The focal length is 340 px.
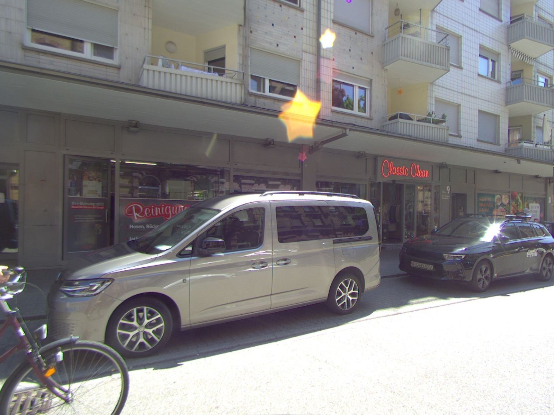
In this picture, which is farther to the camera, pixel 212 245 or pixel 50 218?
pixel 50 218

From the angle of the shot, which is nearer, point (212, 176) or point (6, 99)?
point (6, 99)

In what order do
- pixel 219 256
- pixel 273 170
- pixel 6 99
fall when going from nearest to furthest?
pixel 219 256 < pixel 6 99 < pixel 273 170

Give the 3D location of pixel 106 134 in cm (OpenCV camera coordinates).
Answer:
(-406, -168, 823)

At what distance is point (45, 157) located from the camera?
7683mm

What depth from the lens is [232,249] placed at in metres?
4.19

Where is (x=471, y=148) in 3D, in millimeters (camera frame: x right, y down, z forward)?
(7002, -2060, 12125)

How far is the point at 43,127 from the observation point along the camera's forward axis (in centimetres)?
765

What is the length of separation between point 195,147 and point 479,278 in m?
7.49

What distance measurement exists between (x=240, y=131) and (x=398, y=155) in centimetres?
662

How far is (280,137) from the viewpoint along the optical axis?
1034 cm

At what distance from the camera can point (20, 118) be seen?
749 centimetres

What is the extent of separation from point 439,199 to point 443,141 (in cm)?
413

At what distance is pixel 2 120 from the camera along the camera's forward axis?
24.1 feet

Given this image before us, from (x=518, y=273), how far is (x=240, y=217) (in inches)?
317

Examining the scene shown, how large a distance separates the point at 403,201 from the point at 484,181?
3.96m

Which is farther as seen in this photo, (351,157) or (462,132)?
(462,132)

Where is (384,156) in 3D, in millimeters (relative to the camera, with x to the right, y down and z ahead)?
(4002, -1810, 12573)

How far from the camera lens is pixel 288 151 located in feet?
35.1

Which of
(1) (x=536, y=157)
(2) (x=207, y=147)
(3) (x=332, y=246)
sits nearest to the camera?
(3) (x=332, y=246)

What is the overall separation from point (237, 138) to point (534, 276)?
27.9ft

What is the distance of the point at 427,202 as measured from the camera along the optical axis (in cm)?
1472

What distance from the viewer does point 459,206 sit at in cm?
1567
